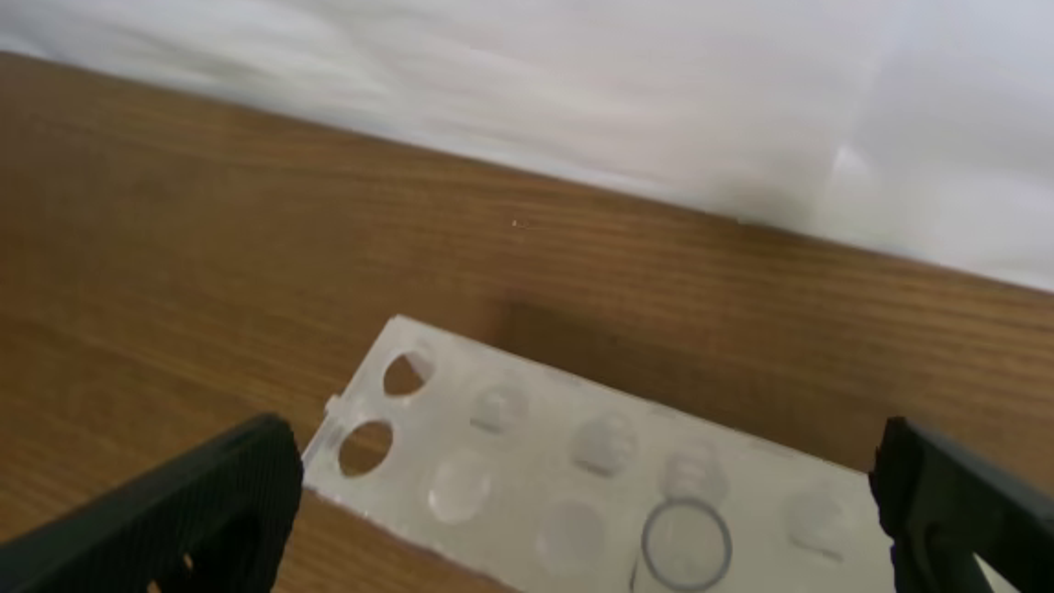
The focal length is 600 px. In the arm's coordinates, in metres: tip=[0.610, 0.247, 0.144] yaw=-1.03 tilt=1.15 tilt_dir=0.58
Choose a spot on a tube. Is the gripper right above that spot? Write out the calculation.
Tube: at (683, 544)
Where the gripper would land: (604, 544)
Gap right in the picture ≈ 0.019 m
Gap up in the picture ≈ 0.001 m
Picture right, in the arm's axes = (cos(yaw), sin(yaw)) = (cos(-1.03), sin(-1.03)) = (0.515, -0.857)
Picture up, in the arm's axes = (-sin(yaw), cos(yaw)) = (0.857, 0.515)
Move = gap right · picture right + gap up · picture up = 0.019 · (0.515, -0.857) + 0.001 · (0.857, 0.515) = (0.011, -0.016) m
New position = tip + move = (0.610, 0.247) + (0.011, -0.016) = (0.621, 0.231) m
Length of the move = √(0.011² + (-0.016)²) = 0.019 m
Lined up (within 0.02 m)? 0.019 < 0.02, so yes
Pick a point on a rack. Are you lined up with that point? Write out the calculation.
Rack: at (496, 456)
Where the gripper would land: (604, 544)
Gap right in the picture ≈ -0.029 m
Gap up in the picture ≈ 0.022 m
Picture right, in the arm's axes = (cos(yaw), sin(yaw)) = (cos(-1.03), sin(-1.03)) = (0.515, -0.857)
Picture up, in the arm's axes = (-sin(yaw), cos(yaw)) = (0.857, 0.515)
Move = gap right · picture right + gap up · picture up = -0.029 · (0.515, -0.857) + 0.022 · (0.857, 0.515) = (0.004, 0.036) m
New position = tip + move = (0.610, 0.247) + (0.004, 0.036) = (0.614, 0.283) m
Length of the move = √(0.004² + 0.036²) = 0.036 m
Lined up (within 0.02 m)? 0.036 ≥ 0.02, so no
